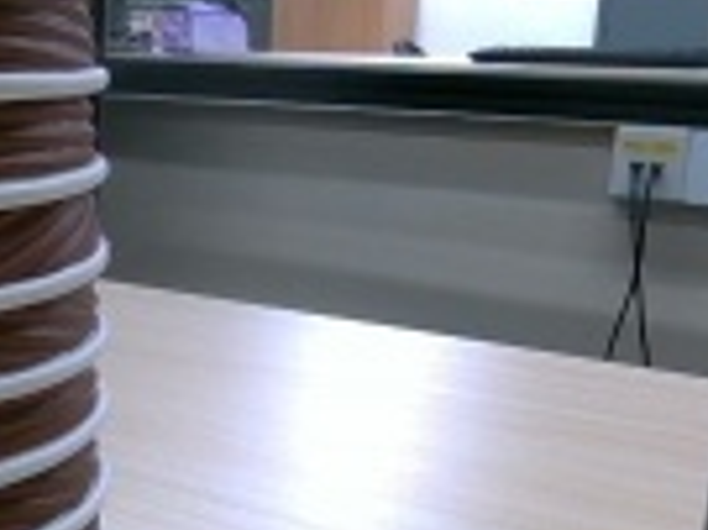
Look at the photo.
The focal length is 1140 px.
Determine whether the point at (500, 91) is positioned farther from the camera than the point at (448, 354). yes
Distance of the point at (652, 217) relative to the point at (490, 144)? 0.22m
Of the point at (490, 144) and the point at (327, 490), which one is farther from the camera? the point at (490, 144)
